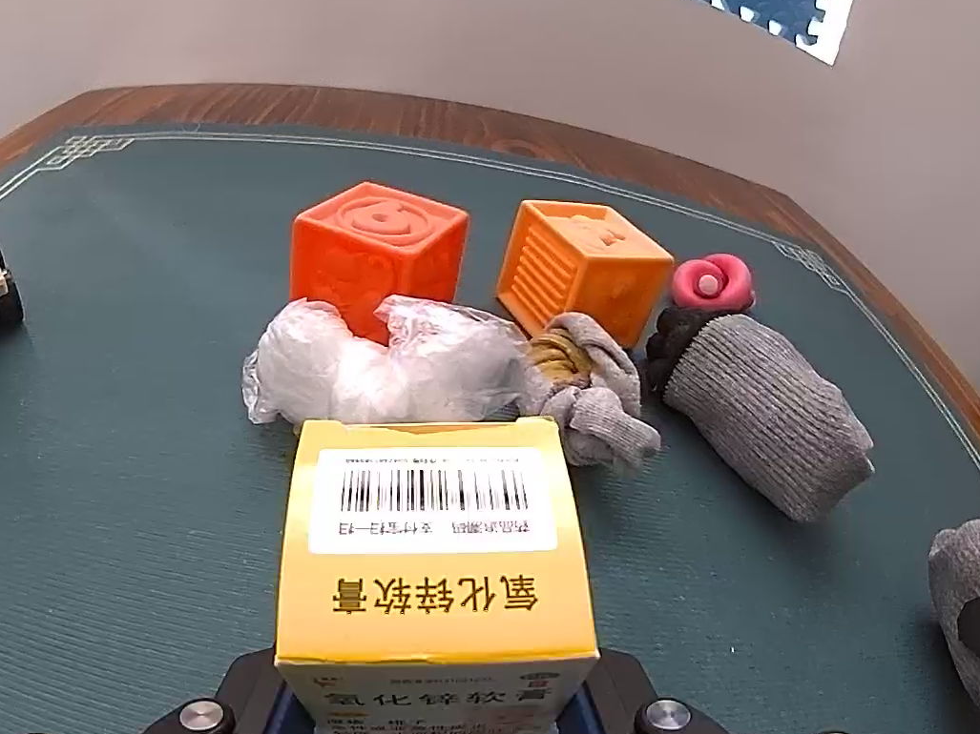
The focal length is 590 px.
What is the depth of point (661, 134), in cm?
66.6
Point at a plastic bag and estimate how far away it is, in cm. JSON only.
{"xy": [455, 362], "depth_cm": 16.3}
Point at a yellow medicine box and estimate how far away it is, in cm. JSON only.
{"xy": [434, 595], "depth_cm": 8.0}
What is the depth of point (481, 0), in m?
0.550
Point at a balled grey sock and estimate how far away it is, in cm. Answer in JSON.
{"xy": [779, 422], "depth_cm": 19.5}
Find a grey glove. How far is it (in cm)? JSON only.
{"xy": [582, 379], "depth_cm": 20.3}
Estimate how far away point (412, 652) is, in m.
0.075
